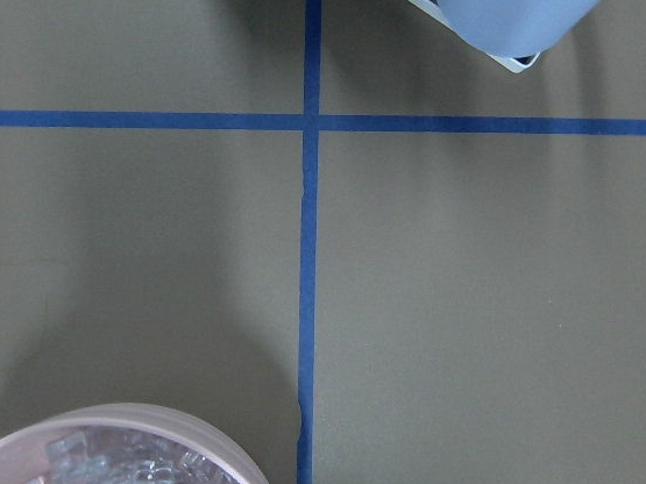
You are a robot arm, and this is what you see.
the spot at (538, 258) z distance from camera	34.9 centimeters
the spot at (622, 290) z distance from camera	35.2 centimeters
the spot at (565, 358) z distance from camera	35.5 centimeters
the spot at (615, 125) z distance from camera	34.2 centimeters
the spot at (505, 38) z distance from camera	26.3 centimeters
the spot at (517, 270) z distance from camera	35.0 centimeters
